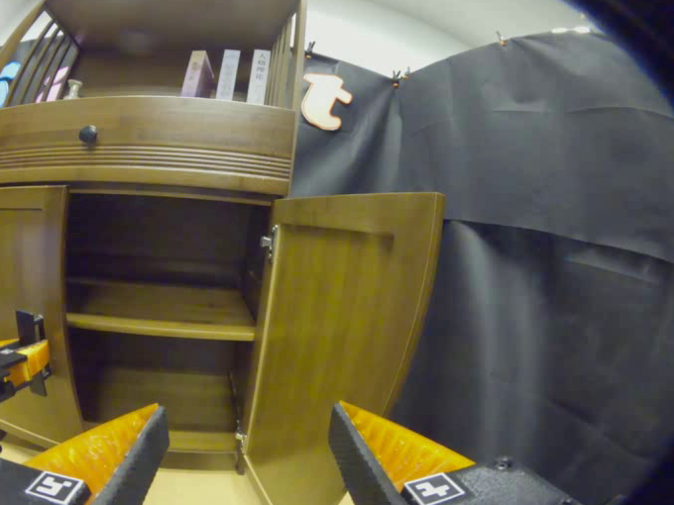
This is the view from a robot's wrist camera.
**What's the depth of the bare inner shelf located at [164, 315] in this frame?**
442 millimeters

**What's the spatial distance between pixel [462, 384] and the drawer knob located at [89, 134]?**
1016 millimeters

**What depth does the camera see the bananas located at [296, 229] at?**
no bananas visible

